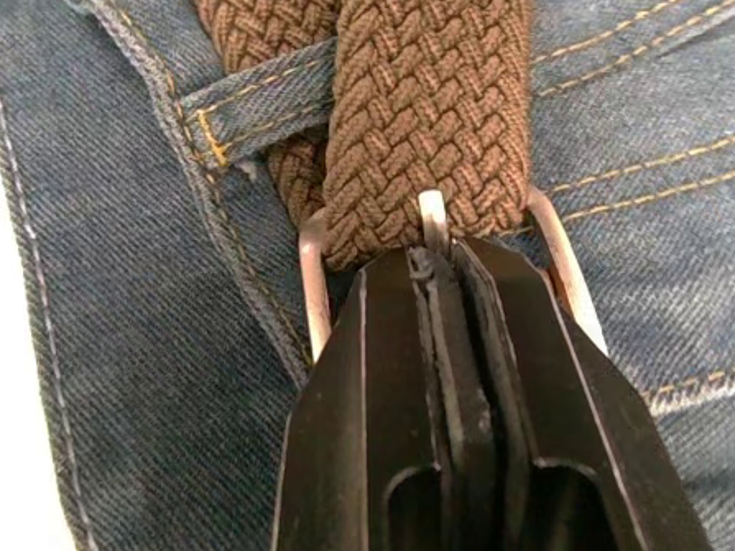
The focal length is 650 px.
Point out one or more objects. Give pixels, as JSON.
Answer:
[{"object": "buckle", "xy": [563, 287]}]

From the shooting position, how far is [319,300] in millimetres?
96

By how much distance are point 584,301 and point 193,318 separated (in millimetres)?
61

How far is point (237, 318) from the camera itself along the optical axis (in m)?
0.105

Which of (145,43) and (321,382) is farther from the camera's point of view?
(145,43)

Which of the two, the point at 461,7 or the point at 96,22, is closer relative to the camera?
the point at 461,7

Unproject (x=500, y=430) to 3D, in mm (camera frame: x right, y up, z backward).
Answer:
(13, -14, -61)

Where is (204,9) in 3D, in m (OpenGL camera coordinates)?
(-0.028, 0.046, -0.109)

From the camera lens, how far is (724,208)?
0.110m

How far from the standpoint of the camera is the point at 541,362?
64 millimetres

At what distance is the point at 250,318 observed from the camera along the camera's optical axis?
10.5cm

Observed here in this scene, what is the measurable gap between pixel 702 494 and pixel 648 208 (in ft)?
0.154

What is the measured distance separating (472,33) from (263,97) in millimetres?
34

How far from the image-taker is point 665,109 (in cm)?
11.5

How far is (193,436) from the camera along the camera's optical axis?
99 millimetres

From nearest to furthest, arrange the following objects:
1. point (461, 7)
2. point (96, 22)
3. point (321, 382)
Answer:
point (321, 382)
point (461, 7)
point (96, 22)

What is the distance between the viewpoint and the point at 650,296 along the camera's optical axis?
0.105 metres

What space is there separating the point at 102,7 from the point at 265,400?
0.075m
